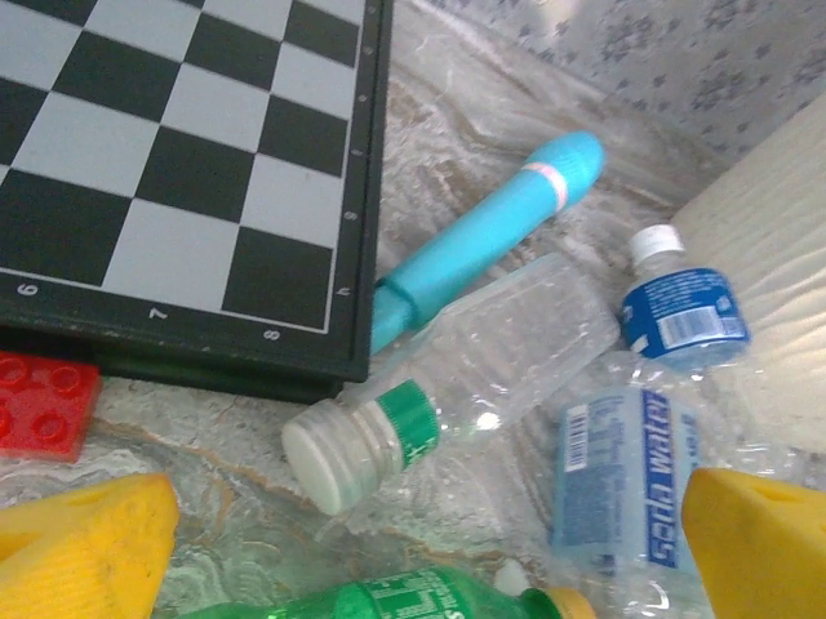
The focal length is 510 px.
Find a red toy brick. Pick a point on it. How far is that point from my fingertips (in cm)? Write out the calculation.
Where the fingertips would meet: at (426, 500), depth ≈ 9.3 cm
Red toy brick: at (47, 393), depth ≈ 17.2 cm
Forward = object depth − fingertip depth = 17.2 − 9.3 = 7.9 cm
Right of the fingertips ≈ -12.9 cm
Down from the fingertips ≈ -0.6 cm
Total distance = √(forward² + right² + down²) = √(7.9² + (-12.9)² + (-0.6)²) = 15.1 cm
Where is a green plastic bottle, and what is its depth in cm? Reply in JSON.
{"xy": [434, 592], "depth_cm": 16.0}
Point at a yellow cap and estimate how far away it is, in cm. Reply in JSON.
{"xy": [574, 600], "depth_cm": 19.6}
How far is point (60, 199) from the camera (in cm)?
18.0
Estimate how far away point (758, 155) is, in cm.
33.3
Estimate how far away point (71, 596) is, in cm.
6.9
